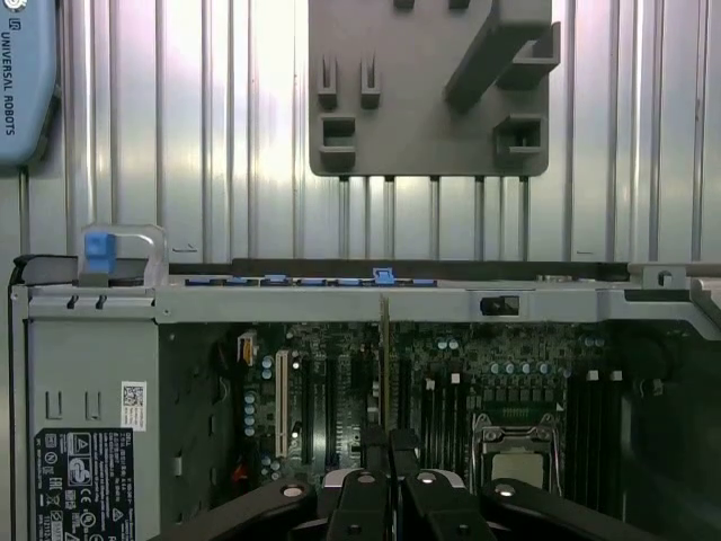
the spot at column 642, row 189 depth estimate	396 millimetres.
z offset the spot at column 659, row 160 from the spot at column 466, row 293	172 millimetres.
greater camera distance (the spot at column 205, row 336, the spot at column 197, row 17)	The spot at column 197, row 17.
the spot at column 38, row 316 camera distance	221 millimetres.
distance from camera to the spot at column 544, row 191	394 millimetres.
Euclidean the spot at column 659, row 160–the spot at column 38, row 316	480 millimetres.
